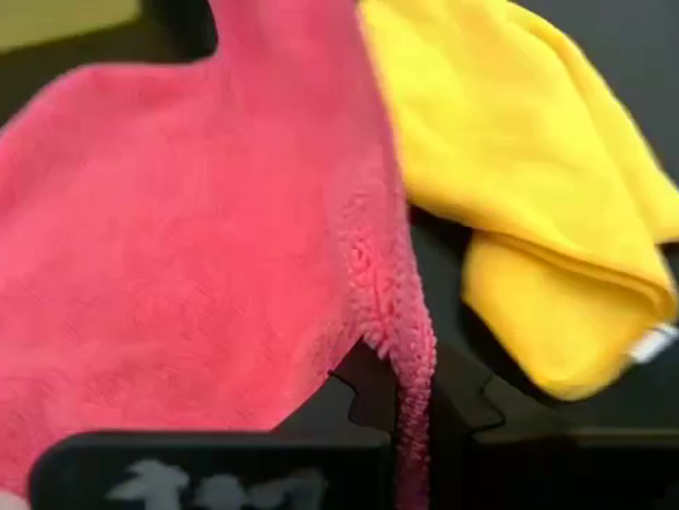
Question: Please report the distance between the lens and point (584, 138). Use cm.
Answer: 23.4 centimeters.

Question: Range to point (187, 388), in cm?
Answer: Estimated at 20.7 centimeters.

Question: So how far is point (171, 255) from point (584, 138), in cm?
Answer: They're about 22.0 centimeters apart.

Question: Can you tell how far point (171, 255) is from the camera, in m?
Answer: That's 0.235 meters.

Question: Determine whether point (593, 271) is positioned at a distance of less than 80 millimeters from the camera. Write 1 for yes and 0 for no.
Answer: 0

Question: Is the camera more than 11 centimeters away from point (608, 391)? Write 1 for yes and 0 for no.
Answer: 1

